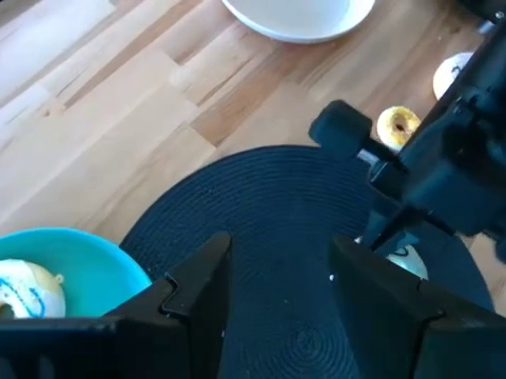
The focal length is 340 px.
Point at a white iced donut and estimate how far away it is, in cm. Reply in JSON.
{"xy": [2, 292], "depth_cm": 25.7}
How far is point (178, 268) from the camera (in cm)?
7.8
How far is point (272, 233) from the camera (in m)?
0.33
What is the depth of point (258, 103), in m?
0.37
